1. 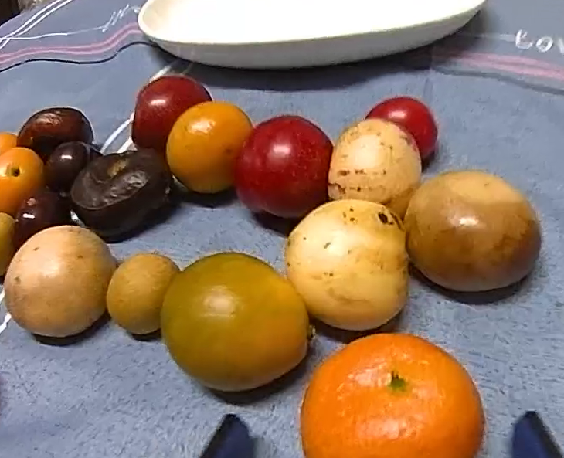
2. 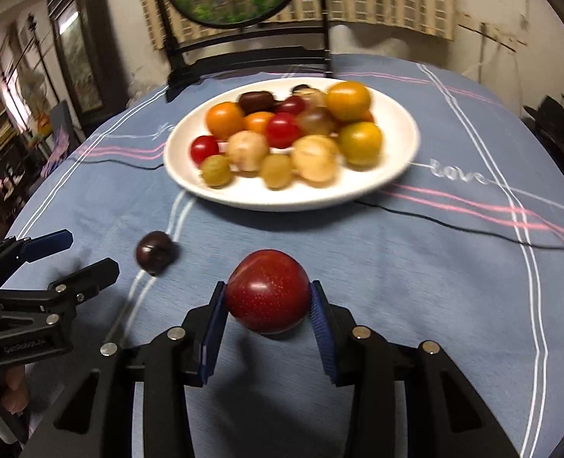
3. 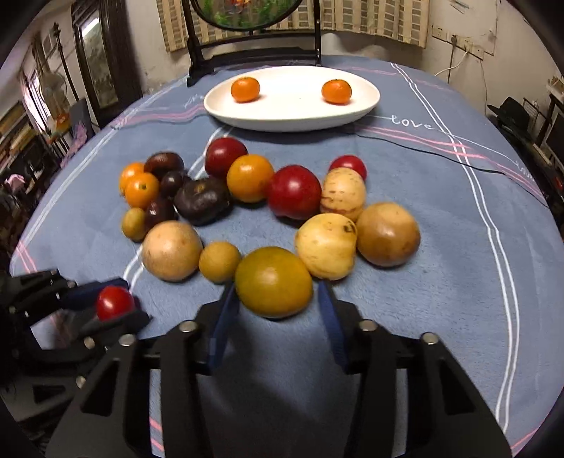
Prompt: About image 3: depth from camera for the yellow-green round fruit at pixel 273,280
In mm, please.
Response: Its depth is about 100 mm.

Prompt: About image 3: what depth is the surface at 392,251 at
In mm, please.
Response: I'd estimate 114 mm.

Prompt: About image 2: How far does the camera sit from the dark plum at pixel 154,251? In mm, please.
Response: Around 149 mm.

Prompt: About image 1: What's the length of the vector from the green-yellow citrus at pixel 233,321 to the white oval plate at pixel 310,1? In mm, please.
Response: About 321 mm apart.

